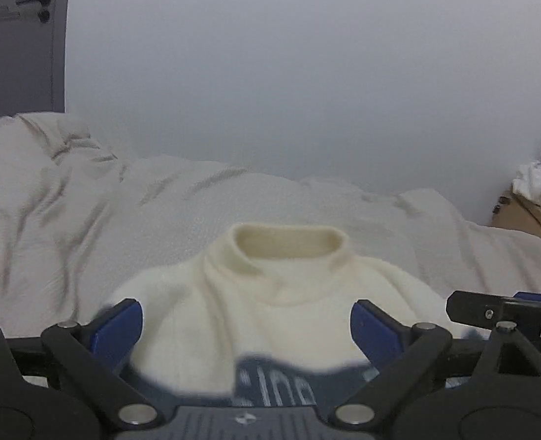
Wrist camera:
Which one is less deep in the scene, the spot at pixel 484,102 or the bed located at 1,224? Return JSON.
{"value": "bed located at 1,224"}
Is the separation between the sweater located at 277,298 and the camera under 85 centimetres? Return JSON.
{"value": true}
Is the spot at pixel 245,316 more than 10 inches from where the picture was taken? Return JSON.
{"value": true}
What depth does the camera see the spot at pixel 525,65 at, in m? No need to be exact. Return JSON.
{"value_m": 0.84}
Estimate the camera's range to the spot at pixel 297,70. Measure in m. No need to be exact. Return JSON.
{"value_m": 0.99}
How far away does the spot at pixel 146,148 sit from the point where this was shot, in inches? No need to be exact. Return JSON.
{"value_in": 46}
